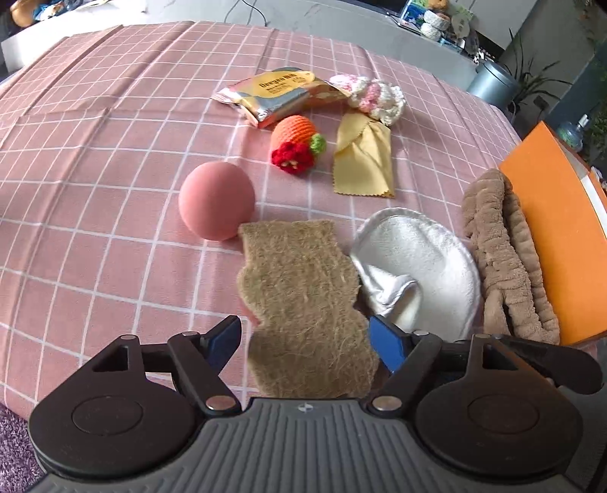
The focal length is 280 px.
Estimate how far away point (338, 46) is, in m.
0.424
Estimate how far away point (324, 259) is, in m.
0.177
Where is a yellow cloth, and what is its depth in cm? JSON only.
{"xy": [363, 160], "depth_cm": 26.6}
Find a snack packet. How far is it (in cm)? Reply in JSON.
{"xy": [266, 98], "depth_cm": 24.6}
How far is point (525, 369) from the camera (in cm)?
6.0
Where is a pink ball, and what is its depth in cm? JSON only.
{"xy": [218, 194], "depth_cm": 16.8}
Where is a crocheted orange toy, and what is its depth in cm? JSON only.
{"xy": [296, 144], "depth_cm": 21.8}
